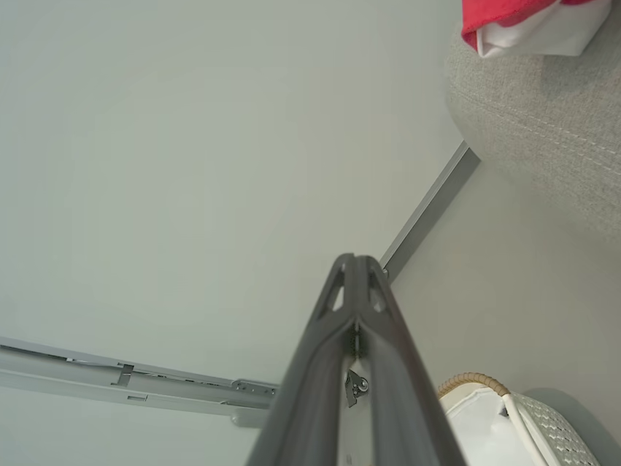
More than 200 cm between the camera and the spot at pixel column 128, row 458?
no
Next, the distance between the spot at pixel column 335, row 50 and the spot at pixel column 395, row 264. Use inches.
19.8 in
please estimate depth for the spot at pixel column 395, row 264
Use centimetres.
86.7 cm, roughly.
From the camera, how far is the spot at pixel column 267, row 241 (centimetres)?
72.6 cm from the camera.
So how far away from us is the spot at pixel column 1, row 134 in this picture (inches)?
That's 22.0 in.
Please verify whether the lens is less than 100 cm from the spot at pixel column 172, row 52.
yes
